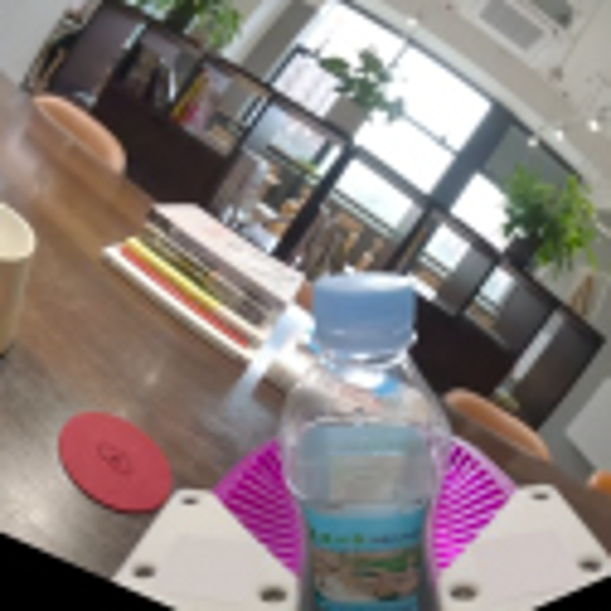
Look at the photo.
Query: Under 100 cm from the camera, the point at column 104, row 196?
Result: yes
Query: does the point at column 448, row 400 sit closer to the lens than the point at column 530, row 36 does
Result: yes
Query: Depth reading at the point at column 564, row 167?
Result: 552 cm
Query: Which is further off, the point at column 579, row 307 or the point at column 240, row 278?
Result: the point at column 579, row 307
